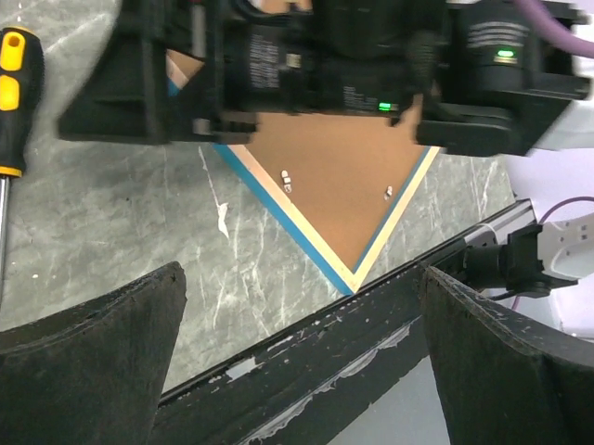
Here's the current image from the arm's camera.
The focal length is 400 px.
distance from camera to point (571, 196): 719 mm
point (33, 86) minus point (57, 332) depth: 198 mm
point (63, 284) depth (from camera): 294 mm
Euclidean point (33, 86)–point (63, 284): 138 mm
point (195, 356) or point (73, 350) farther away: Point (195, 356)
estimated depth of point (13, 347): 75 mm
point (73, 350)–point (195, 356) distance: 275 mm
